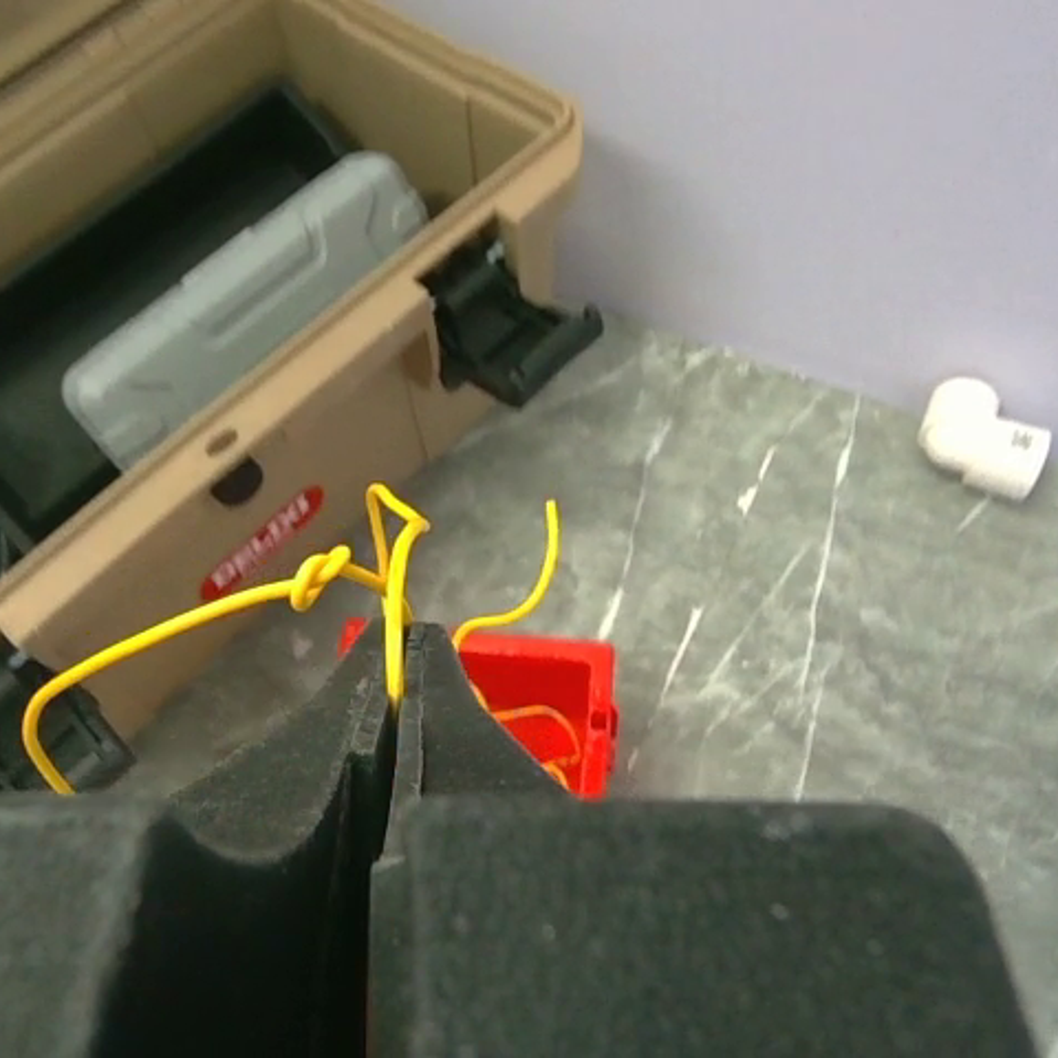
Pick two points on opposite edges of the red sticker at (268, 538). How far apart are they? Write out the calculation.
True span ≈ 7.7 cm
Opposite edges: (203, 598), (320, 491)
Span in the image = √((320 − 203)² + (598 − 491)²) = 159 px
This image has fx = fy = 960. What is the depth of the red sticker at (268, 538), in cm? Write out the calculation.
Depth = focal length × true span ÷ span in the image = 960 × 7.7 ÷ 159 = 46.5 cm
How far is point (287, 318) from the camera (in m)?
0.454
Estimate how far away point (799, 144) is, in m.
0.448
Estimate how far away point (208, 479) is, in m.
0.360
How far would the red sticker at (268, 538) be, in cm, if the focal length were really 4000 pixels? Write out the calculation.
Depth = focal length × true span ÷ span in the image = 4000 × 7.7 ÷ 159 = 193.7 cm
